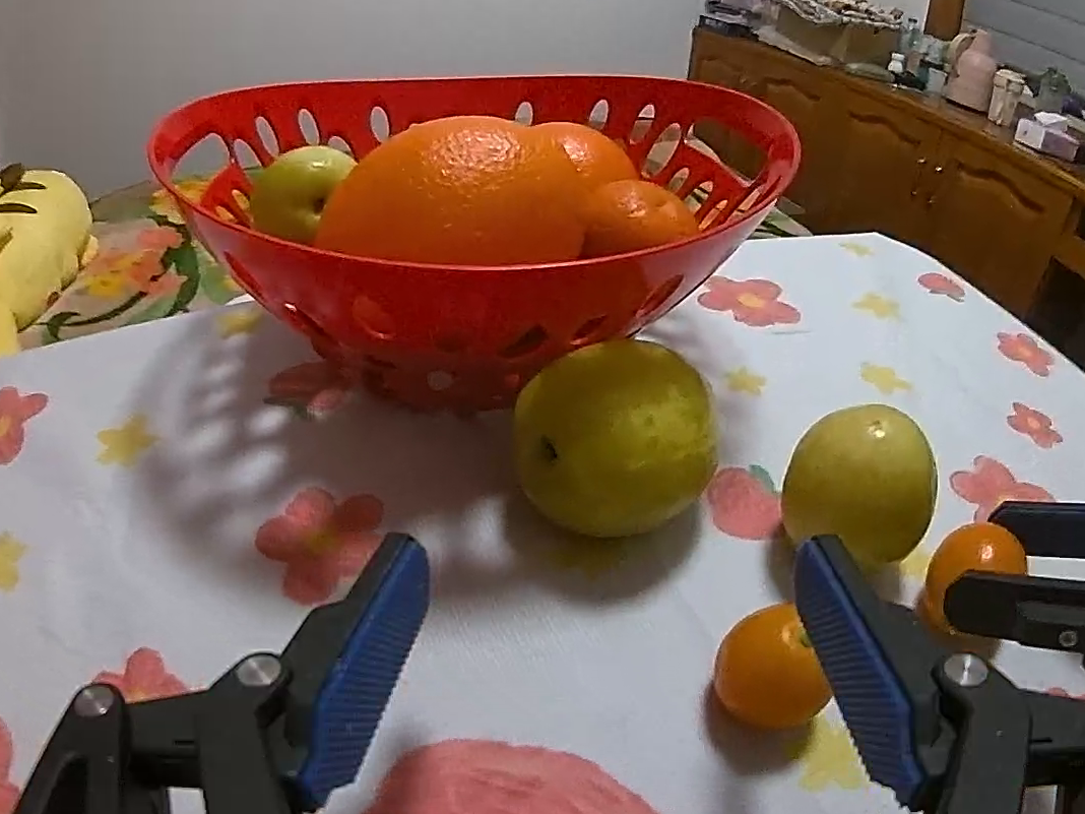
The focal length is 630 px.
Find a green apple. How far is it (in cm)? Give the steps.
Position in the image: (618, 422)
Endpoints: (514, 446), (716, 431)
Size in the image = √((716 - 514)² + (446 - 431)²) = 203 px
True size ≈ 5.7 cm
Depth = focal length × true size / size in the image = 630 × 5.7 / 203 = 17.7 cm
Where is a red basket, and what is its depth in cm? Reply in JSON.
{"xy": [431, 334], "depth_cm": 16.1}
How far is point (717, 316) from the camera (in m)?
0.310
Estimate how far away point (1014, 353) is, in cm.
32.7
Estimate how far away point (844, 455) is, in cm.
16.6
